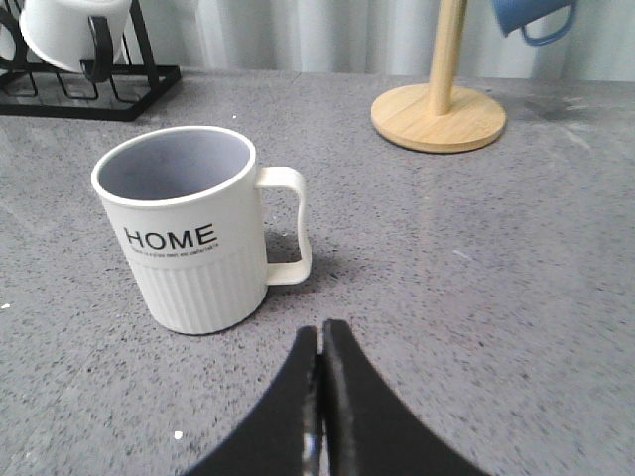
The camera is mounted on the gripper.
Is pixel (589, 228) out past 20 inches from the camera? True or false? false
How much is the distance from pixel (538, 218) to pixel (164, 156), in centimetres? about 26.3 centimetres
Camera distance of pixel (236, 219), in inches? about 9.7 inches
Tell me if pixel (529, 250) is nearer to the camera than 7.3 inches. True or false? false
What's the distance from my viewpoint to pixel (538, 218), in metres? about 0.358 metres
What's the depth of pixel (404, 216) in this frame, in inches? about 14.5 inches
